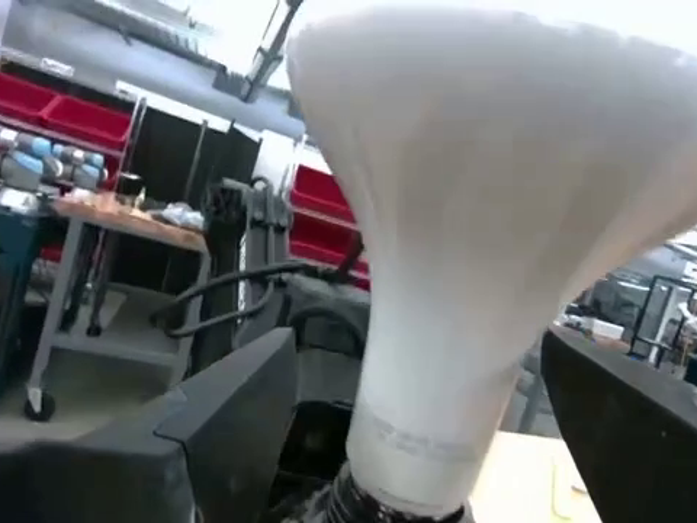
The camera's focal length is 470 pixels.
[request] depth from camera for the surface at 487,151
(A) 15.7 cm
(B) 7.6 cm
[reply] (B) 7.6 cm
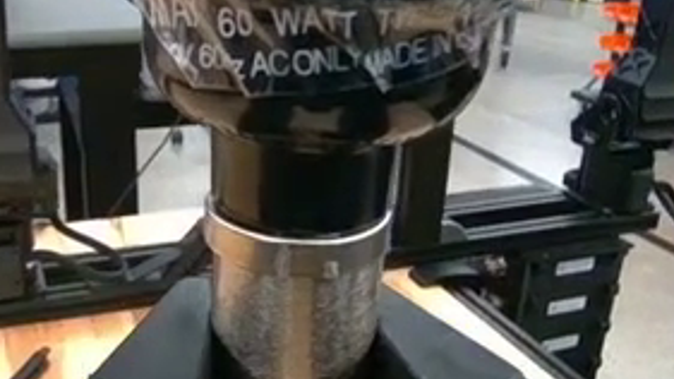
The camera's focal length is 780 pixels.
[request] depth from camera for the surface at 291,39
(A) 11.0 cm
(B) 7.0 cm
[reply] (B) 7.0 cm
